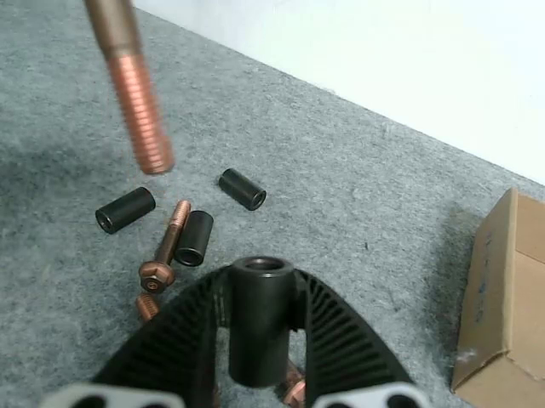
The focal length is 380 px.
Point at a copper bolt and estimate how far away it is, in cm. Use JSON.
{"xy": [112, 17], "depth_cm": 8.1}
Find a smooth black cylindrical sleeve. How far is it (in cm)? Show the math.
Pixel: (137, 203)
Edges: (119, 198), (132, 222)
Size in pixels = √((132 - 119)² + (222 - 198)²) = 27 px
Actual size ≈ 1.7 cm
Distance from the camera = focal length × actual size / size in pixels = 380 × 1.7 / 27 = 23.9 cm
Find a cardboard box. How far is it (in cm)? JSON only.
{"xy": [500, 361], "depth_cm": 18.1}
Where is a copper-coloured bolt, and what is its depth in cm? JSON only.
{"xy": [156, 272], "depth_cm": 21.4}
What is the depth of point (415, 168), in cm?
37.7
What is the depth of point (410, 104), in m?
0.431
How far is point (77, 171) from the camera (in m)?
0.280
